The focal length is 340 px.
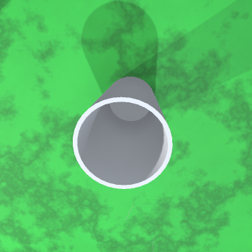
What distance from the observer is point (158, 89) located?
0.322 m

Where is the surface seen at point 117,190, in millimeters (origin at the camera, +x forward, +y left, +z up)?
(363, 9, -69)

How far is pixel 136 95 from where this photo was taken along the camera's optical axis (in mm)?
226

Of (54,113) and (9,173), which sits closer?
(54,113)

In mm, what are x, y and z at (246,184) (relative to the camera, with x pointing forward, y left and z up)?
(351, -127, -62)

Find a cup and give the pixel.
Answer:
(123, 137)

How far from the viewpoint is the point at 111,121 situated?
311mm

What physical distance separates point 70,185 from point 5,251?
120 millimetres

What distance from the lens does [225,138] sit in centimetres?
33.5

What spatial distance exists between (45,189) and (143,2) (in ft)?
0.711

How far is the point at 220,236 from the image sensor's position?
0.375 metres

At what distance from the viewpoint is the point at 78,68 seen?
0.320 meters

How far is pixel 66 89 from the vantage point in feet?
1.074

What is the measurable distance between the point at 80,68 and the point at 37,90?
0.157 feet

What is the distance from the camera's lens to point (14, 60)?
1.053 feet
